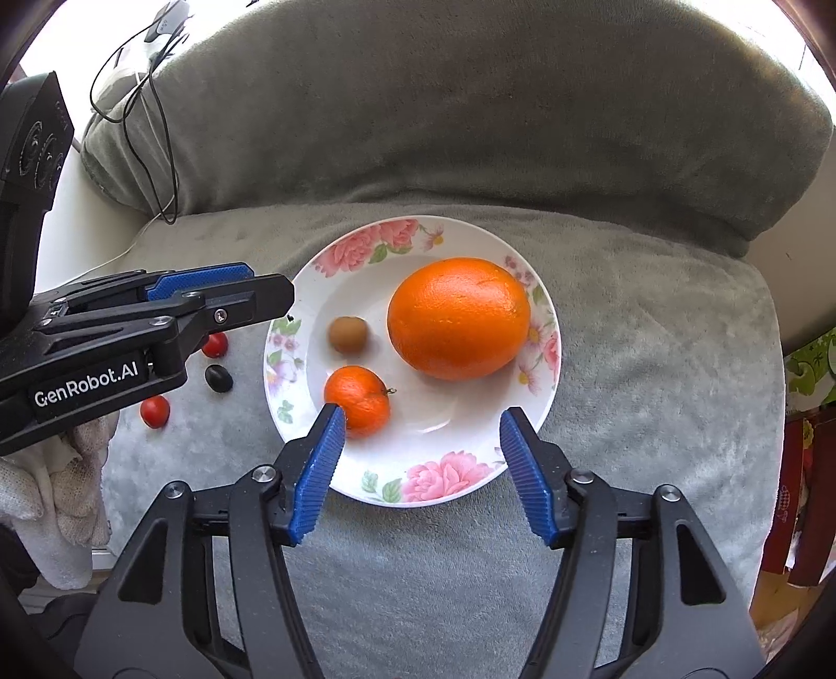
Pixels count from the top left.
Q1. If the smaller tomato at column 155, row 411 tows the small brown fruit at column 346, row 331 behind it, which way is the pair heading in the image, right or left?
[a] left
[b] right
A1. a

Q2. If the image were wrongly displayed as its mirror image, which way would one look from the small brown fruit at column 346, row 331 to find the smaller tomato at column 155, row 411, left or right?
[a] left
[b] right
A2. b

